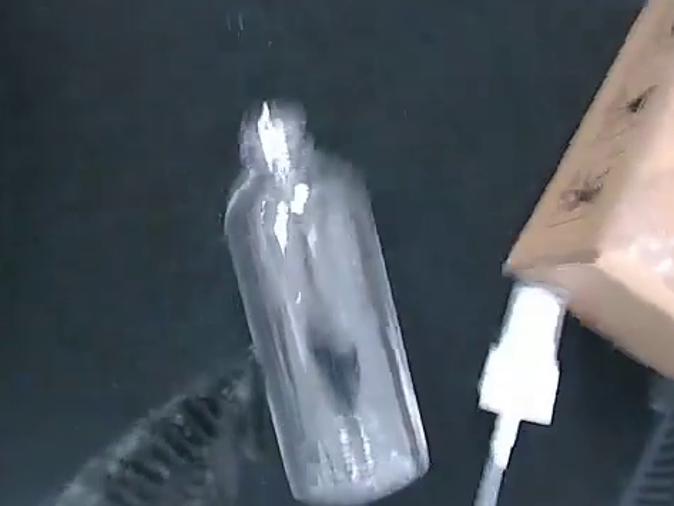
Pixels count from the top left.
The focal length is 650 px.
**Question:** hey which is further back, the surface at (146, 295) or the surface at (660, 193)
**Answer:** the surface at (660, 193)

**Question:** Give an estimate of the distance between the surface at (450, 425) and the surface at (604, 453). Roughly is fine.
**Answer:** My estimate is 0.06 m.

**Question:** What distance separates the surface at (450, 425) from the camera? Roughly is fine.
**Answer:** About 0.22 m.

**Question:** Is the surface at (362, 141) at less than 0.5 m from the camera? (yes/no)
**Answer:** yes

**Question:** Depth to the surface at (376, 164), please. Roughly is fine.
**Answer:** It's roughly 0.21 m from the lens.

**Question:** How far away does the surface at (465, 442) sit from the point where this was shot? Roughly is fine.
**Answer:** About 0.22 m.

**Question:** Estimate the distance between the camera and the surface at (604, 453). Roughly is fine.
**Answer:** About 0.23 m from the camera.

